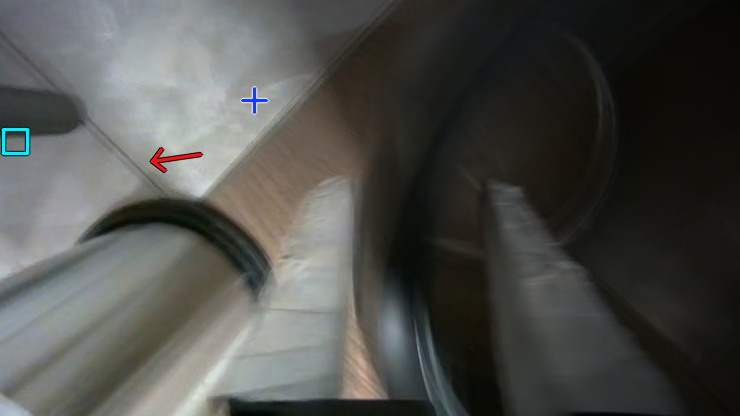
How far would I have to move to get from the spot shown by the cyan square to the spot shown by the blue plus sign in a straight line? 25.4 cm
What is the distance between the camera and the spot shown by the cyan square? 45.1 cm
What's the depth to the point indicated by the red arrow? 44.2 cm
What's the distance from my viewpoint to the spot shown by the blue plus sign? 42.2 cm
